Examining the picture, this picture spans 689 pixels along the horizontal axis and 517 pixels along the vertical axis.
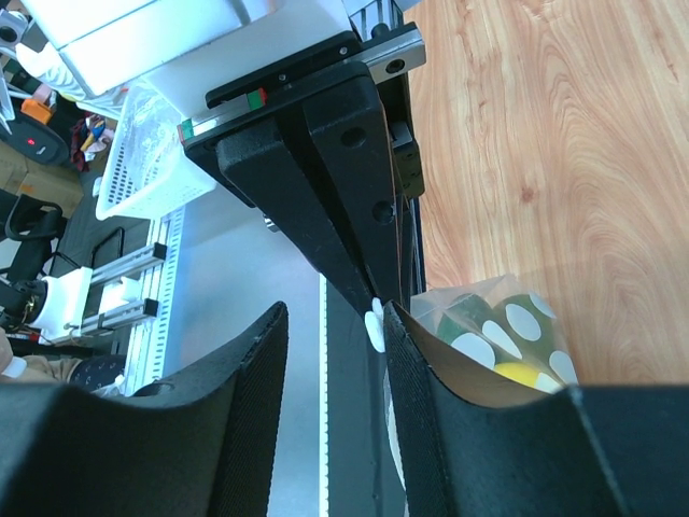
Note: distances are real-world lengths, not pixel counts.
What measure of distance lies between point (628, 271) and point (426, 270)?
0.597ft

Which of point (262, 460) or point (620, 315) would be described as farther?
point (620, 315)

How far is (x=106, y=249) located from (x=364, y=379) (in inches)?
130.13

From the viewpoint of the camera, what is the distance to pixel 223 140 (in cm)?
12.5

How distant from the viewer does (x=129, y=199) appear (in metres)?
0.718

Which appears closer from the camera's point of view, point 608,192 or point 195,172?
point 608,192

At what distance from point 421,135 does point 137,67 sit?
46.6 centimetres

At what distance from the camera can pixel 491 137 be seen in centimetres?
45.1

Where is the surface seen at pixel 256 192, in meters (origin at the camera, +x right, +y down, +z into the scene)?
(-0.026, -0.020, 0.130)

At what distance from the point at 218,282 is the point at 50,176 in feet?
12.351

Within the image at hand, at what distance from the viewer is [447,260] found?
0.439m

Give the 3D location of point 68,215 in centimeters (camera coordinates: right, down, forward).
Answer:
(-242.7, -36.3, 369.1)

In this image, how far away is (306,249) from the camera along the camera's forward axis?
0.152 metres

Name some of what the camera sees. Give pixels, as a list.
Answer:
- bag [495,334]

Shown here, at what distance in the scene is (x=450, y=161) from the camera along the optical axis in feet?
1.556

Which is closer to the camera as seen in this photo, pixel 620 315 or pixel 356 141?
pixel 356 141

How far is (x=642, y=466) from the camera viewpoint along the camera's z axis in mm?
30

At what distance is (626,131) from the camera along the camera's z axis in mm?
369
